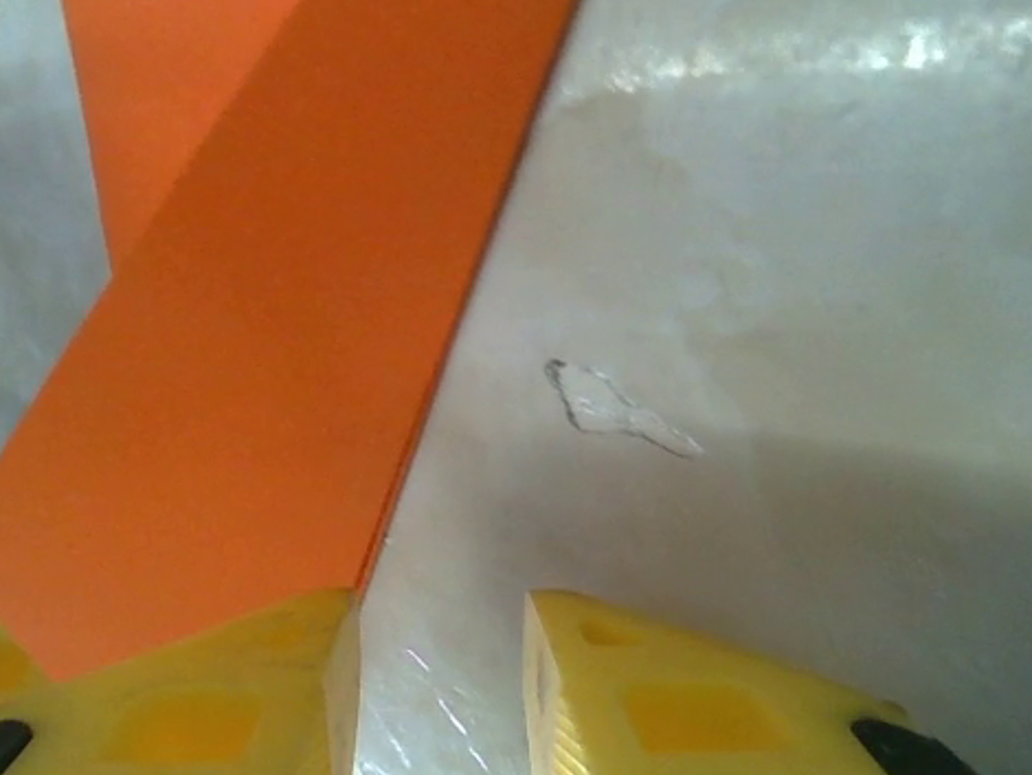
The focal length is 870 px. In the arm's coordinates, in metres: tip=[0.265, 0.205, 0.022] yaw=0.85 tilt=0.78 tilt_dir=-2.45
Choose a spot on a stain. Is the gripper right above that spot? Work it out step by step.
Stain: at (596, 407)
Where the gripper would land: (514, 581)
Error right in the picture ≈ 0.009 m
Error up in the picture ≈ 0.026 m
Picture right, in the arm's axes = (cos(yaw), sin(yaw)) = (cos(0.85), sin(0.85)) = (0.660, 0.751)
Picture up, in the arm's axes = (-sin(yaw), cos(yaw)) = (-0.751, 0.660)
Move = error right * picture right + error up * picture up = 0.009 * (0.660, 0.751) + 0.026 * (-0.751, 0.660) = (-0.014, 0.024) m
Target = tip + move = (0.265, 0.205) + (-0.014, 0.024) = (0.251, 0.229) m
Distance to move = sqrt((-0.014)^2 + 0.024^2) = 0.028 m
Lined up (within 0.02 m)? 0.028 >= 0.02, so no
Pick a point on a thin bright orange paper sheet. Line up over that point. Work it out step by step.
Thin bright orange paper sheet: at (146, 492)
Where the gripper would land: (514, 581)
Error right in the picture ≈ -0.034 m
Error up in the picture ≈ 0.010 m
Picture right, in the arm's axes = (cos(yaw), sin(yaw)) = (cos(0.85), sin(0.85)) = (0.660, 0.751)
Picture up, in the arm's axes = (-sin(yaw), cos(yaw)) = (-0.751, 0.660)
Move = error right * picture right + error up * picture up = -0.034 * (0.660, 0.751) + 0.010 * (-0.751, 0.660) = (-0.030, -0.019) m
Target = tip + move = (0.265, 0.205) + (-0.030, -0.019) = (0.235, 0.186) m
Distance to move = sqrt((-0.030)^2 + (-0.019)^2) = 0.036 m
Lined up to begin with (within 0.02 m)? 0.036 >= 0.02, so no
